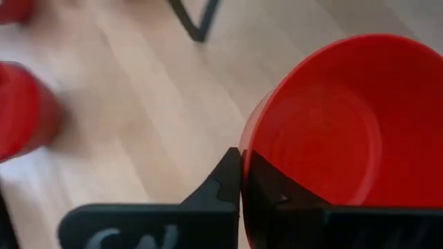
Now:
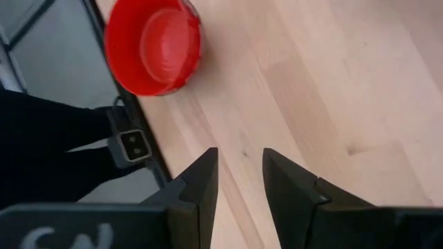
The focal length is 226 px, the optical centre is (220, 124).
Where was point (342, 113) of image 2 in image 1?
[187, 164]
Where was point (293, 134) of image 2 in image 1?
[147, 191]
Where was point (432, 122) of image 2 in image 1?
hidden
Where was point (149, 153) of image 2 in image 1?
out of view
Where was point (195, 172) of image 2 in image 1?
on the gripper
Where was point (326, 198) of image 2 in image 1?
on the gripper
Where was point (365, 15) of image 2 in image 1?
[195, 77]
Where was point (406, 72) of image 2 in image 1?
[231, 122]
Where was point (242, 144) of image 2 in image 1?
hidden
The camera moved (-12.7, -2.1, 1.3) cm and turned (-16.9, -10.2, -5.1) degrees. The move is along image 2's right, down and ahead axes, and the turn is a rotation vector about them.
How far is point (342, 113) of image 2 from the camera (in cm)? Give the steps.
Same point in image 1: (187, 164)
Lens distortion: small
With the camera's turn undone = (187, 164) rotated by (16.9, 10.2, 5.1) degrees = (227, 95)
Parallax in x = 227 - 342 = -115 px
Pixels from centre = 227 - 220 = 7 px
Depth = (focal length · move right - pixels from centre · move ahead) / parallax = (226 · (-12.7) - 7 · 1.3) / (-115) = (-2870.2 - 9.1) / (-115) = -2879.3 / (-115) = 25.0 cm
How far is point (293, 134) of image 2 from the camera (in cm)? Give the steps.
Same point in image 1: (147, 191)
Lens distortion: small
With the camera's turn undone = (147, 191) rotated by (16.9, 10.2, 5.1) degrees = (189, 117)
Parallax in x = 189 - 293 = -104 px
Pixels from centre = 189 - 220 = -31 px
Depth = (focal length · move right - pixels from centre · move ahead) / parallax = (226 · (-12.7) - (-31) · 1.3) / (-104) = (-2870.2 - (-40.3)) / (-104) = -2829.9 / (-104) = 27.2 cm
